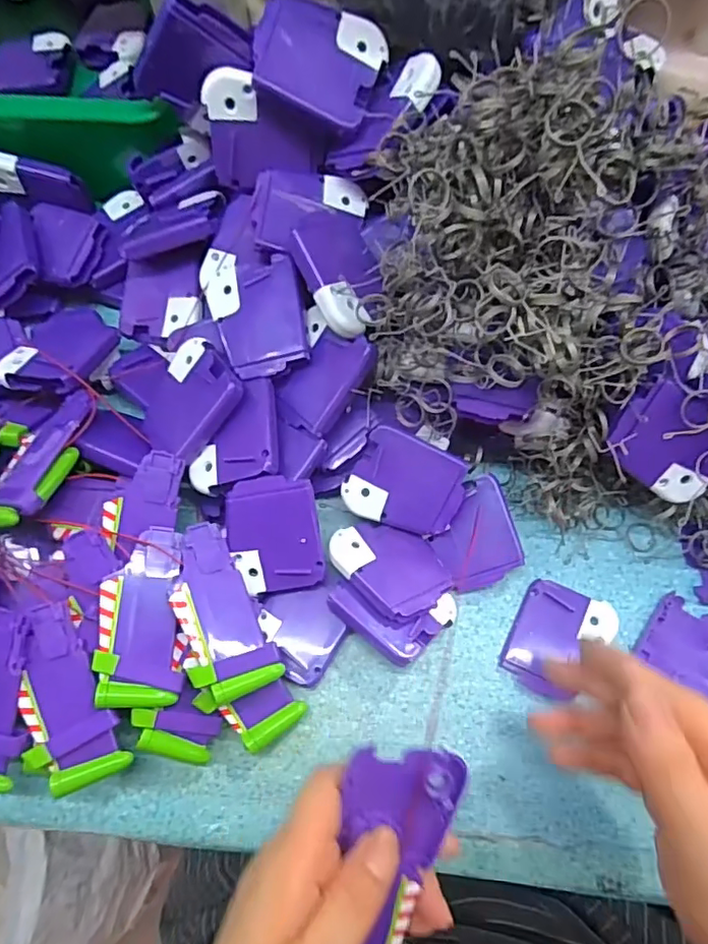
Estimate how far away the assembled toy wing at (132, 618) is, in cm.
28.6
